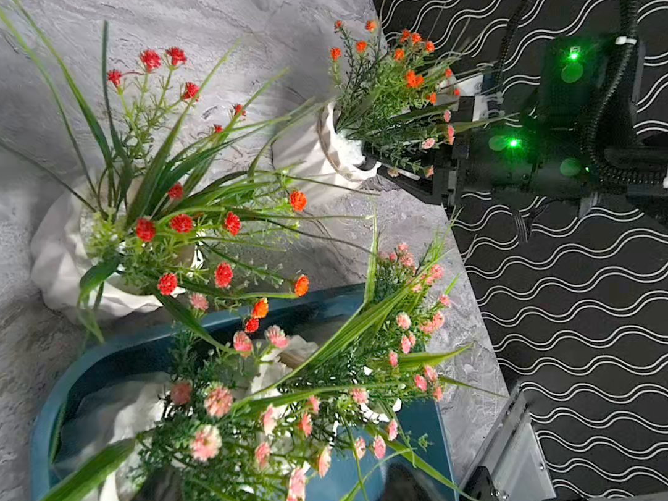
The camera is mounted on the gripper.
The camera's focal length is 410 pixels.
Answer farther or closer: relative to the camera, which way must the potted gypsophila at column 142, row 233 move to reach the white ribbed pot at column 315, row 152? farther
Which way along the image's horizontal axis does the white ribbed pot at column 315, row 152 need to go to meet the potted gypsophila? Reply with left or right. left
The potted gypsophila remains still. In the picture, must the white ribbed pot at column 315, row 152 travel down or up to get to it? down
